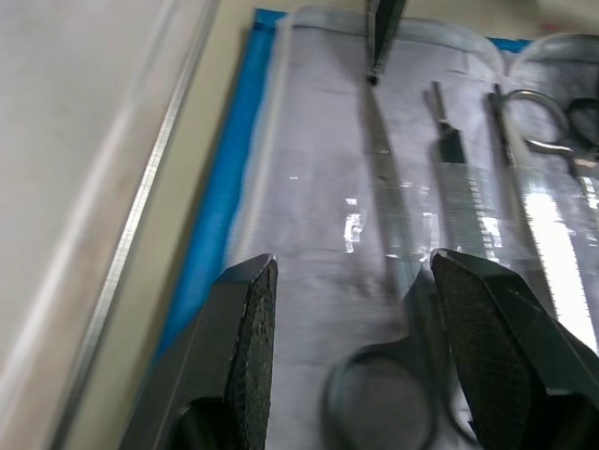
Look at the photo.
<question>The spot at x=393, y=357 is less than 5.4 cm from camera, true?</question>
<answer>nope</answer>
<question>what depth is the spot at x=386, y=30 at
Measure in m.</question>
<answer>0.144 m</answer>
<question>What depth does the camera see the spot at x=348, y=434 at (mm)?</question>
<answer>93 mm</answer>
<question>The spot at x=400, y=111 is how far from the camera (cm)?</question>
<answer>14.3 cm</answer>
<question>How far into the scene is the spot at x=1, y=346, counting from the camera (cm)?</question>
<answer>11.1 cm</answer>
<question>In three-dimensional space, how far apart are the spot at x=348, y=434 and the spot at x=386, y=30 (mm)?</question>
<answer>125 mm</answer>
